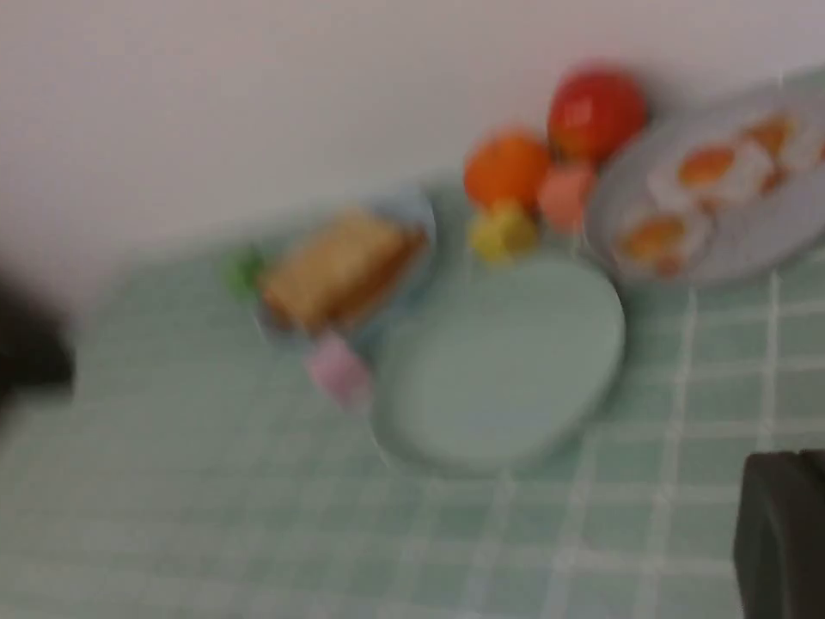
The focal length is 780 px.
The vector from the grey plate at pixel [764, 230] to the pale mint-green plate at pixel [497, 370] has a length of 7.6in.
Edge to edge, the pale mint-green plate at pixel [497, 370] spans 7.2in.
